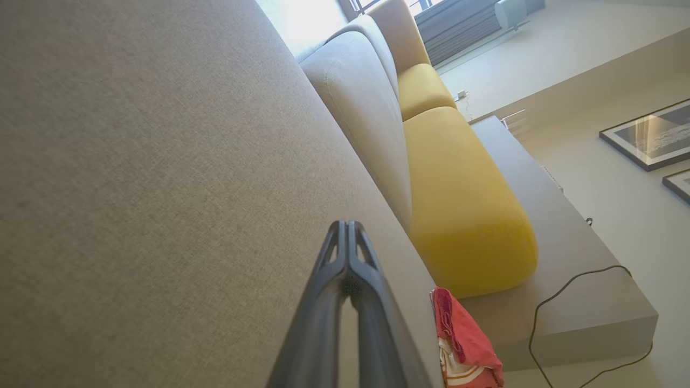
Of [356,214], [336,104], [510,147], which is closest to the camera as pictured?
[356,214]

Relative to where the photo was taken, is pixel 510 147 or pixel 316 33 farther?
pixel 316 33

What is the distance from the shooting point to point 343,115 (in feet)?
2.179

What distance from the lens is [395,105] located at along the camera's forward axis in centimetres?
134.5

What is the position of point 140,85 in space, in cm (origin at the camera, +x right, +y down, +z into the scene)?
(-13.4, -6.6, 17.0)

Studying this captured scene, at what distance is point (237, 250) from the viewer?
7.46 inches

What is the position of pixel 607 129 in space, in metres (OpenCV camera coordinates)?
(1.571, -0.331, 1.485)

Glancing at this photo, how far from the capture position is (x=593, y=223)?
1160 millimetres

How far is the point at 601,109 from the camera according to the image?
5.337 feet

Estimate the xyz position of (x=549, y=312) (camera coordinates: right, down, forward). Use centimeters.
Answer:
(62.6, 38.8, 76.8)

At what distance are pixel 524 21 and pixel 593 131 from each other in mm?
1701

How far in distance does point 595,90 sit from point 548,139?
0.418m

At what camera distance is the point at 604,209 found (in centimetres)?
117.6

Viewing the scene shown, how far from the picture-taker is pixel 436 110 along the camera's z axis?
1528 mm

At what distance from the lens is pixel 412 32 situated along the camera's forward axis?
7.798 feet

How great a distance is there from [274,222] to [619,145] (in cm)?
195.9

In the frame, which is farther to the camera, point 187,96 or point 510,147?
point 510,147

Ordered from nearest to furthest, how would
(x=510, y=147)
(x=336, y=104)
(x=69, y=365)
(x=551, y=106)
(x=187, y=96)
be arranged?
(x=69, y=365), (x=187, y=96), (x=336, y=104), (x=510, y=147), (x=551, y=106)

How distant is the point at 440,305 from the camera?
53.1 centimetres

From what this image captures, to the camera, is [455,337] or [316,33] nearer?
[455,337]

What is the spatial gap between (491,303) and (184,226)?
3.297ft

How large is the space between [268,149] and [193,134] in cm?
7.5

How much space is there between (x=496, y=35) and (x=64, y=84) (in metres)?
3.631
